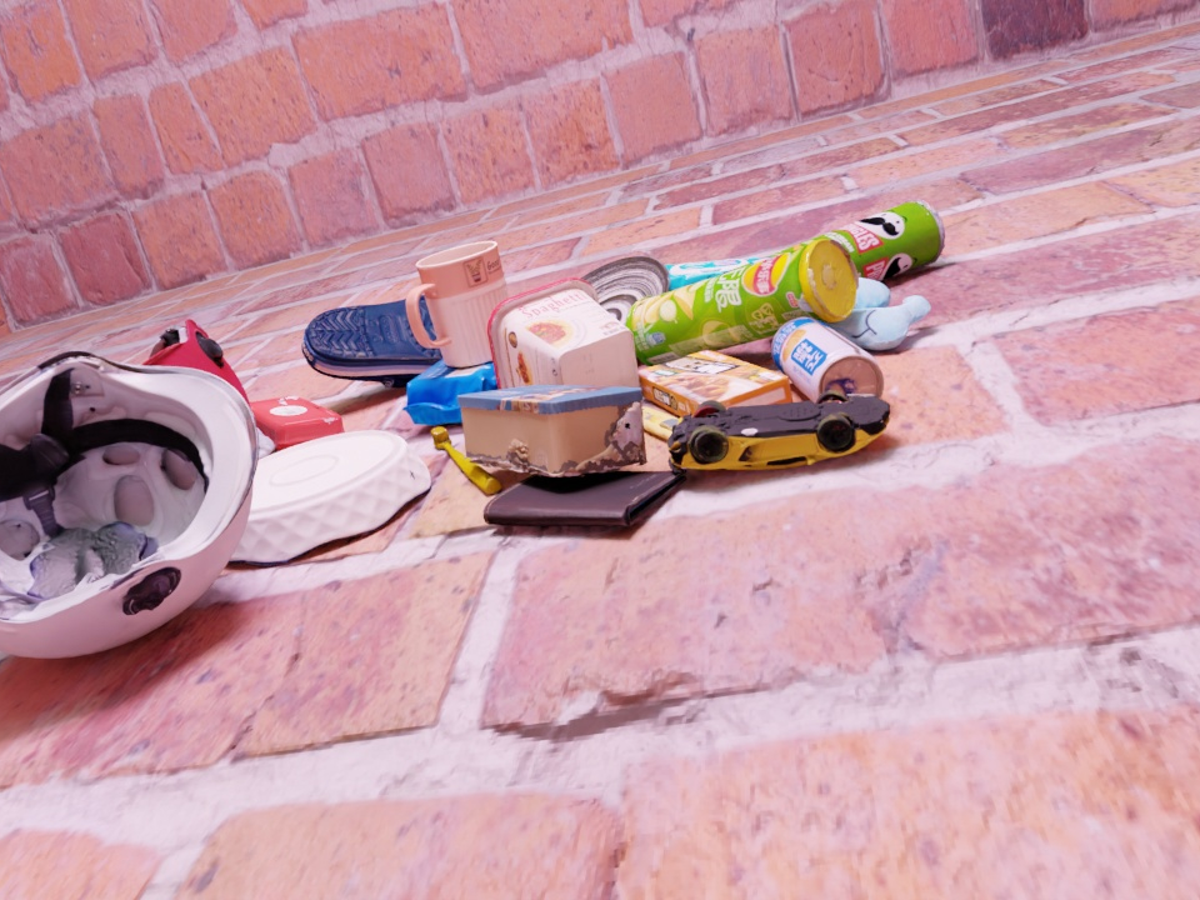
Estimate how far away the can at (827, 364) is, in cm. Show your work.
Edges: (781, 326), (880, 396)
True size across the line of sight ~ 9.5 cm
Size in the image = sqrt((880 - 781)**2 + (396 - 326)**2) = 121 px
Focal length ~ 1150 px
Distance from the camera = focal length * true size / size in the image = 1150 * 9.5 / 121 = 90.3 cm
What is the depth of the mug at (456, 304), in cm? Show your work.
Edges: (459, 245), (459, 369)
True size across the line of sight ~ 12.2 cm
Size in the image = 369 - 245 = 124 px
Distance from the camera = focal length * true size / size in the image = 1150 * 12.2 / 124 = 113.1 cm
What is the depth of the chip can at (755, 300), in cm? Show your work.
Edges: (634, 347), (855, 271)
True size across the line of sight ~ 21.3 cm
Size in the image = sqrt((855 - 634)**2 + (347 - 271)**2) = 234 px
Distance from the camera = focal length * true size / size in the image = 1150 * 21.3 / 234 = 104.7 cm
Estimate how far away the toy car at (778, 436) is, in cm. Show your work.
Edges: (667, 440), (886, 426)
True size across the line of sight ~ 15.5 cm
Size in the image = sqrt((886 - 667)**2 + (440 - 426)**2) = 219 px
Distance from the camera = focal length * true size / size in the image = 1150 * 15.5 / 219 = 81.4 cm
